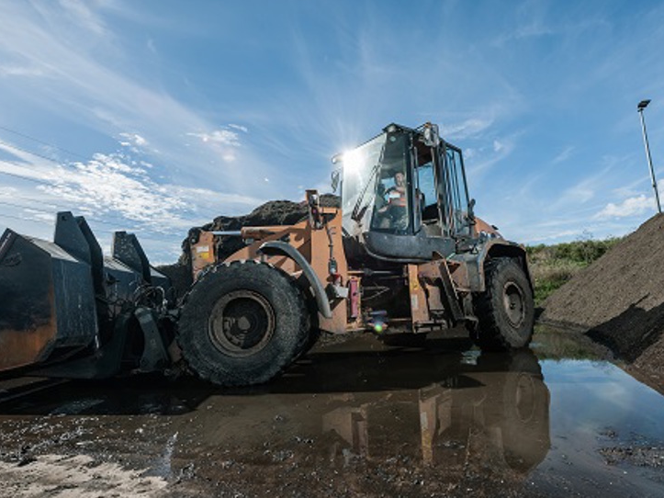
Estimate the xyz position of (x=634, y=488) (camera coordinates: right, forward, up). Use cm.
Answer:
(152, 211, -120)

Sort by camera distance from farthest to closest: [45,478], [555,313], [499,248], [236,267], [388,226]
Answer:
[555,313]
[499,248]
[388,226]
[236,267]
[45,478]

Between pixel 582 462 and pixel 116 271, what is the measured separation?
5.24 meters

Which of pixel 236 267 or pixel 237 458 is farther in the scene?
pixel 236 267

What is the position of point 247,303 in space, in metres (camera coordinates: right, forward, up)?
(-0.90, 4.82, -0.59)

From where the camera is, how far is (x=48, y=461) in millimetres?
2967

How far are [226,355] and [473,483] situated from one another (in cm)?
297

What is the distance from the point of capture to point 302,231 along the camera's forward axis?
5212 mm

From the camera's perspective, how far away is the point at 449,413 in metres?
3.55

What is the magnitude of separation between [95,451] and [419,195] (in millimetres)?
4587

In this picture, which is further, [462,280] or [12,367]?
[462,280]

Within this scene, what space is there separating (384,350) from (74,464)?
490 centimetres

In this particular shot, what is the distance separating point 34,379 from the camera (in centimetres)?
618

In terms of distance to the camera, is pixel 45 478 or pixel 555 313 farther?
pixel 555 313

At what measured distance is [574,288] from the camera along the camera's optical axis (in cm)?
1188

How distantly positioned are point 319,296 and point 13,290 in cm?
288

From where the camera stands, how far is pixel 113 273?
548cm

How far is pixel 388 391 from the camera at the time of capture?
4401 millimetres

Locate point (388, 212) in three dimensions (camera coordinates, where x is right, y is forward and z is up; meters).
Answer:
(0.76, 5.71, 0.48)

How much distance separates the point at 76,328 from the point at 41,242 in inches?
38.3

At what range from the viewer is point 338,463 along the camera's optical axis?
266 centimetres

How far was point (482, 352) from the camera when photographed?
20.8 ft

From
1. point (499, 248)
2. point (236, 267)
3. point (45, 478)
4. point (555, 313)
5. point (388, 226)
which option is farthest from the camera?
point (555, 313)
